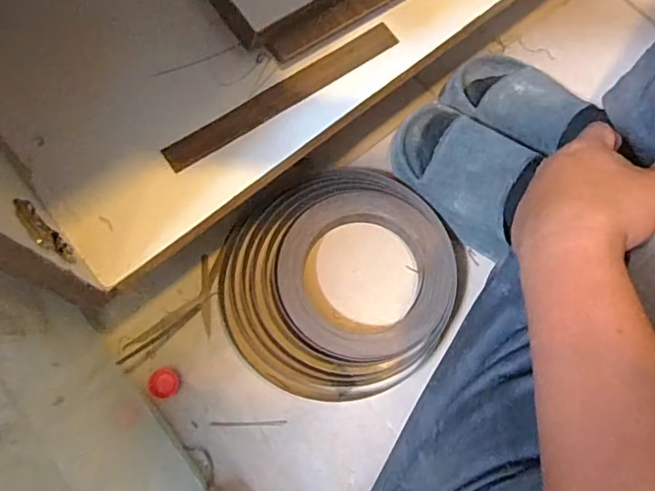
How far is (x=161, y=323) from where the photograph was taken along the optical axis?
1.883 ft

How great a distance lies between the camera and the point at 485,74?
2.065 ft

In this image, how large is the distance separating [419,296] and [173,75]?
0.33 metres

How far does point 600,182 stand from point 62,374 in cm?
56.0

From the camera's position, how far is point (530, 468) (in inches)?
12.27

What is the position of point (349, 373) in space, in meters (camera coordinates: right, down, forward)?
(0.023, 0.132, 0.550)

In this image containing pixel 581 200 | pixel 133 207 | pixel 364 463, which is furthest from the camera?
pixel 364 463

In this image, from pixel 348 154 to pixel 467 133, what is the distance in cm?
14.4

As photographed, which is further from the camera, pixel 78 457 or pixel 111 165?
pixel 78 457

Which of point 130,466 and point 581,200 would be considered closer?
point 581,200

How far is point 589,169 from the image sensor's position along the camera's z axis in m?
0.32

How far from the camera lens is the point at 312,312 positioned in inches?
22.20

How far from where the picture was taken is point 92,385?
578mm

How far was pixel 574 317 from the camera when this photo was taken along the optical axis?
0.27 metres

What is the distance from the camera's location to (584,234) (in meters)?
0.29

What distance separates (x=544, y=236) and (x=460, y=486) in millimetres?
153

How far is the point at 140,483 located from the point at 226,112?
0.38m

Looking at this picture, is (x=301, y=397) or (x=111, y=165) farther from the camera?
(x=301, y=397)

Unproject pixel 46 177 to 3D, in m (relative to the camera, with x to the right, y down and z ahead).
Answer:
(-0.252, -0.061, 0.478)

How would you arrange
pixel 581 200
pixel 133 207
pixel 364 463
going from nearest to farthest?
pixel 581 200 < pixel 133 207 < pixel 364 463

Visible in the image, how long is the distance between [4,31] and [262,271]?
1.116 feet

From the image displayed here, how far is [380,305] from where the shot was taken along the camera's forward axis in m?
0.60

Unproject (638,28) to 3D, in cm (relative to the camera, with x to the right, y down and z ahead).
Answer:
(40.6, -28.2, 69.3)
